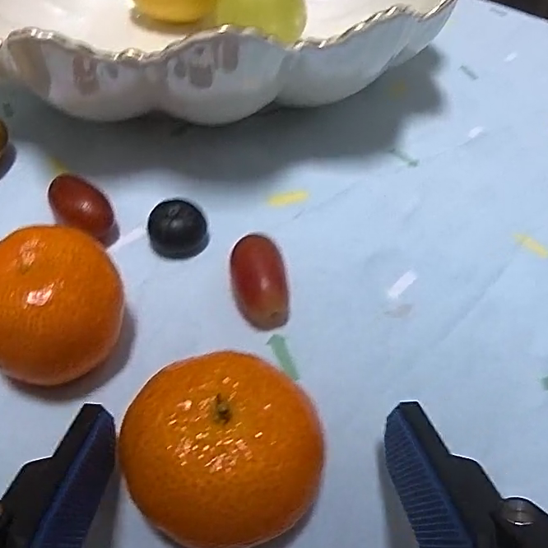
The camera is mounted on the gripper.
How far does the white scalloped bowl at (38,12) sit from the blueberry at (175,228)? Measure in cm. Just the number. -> 21.2
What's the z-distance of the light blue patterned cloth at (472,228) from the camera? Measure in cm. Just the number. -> 18.4
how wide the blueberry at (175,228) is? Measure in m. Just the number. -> 0.020
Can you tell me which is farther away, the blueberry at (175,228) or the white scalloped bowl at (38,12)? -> white scalloped bowl
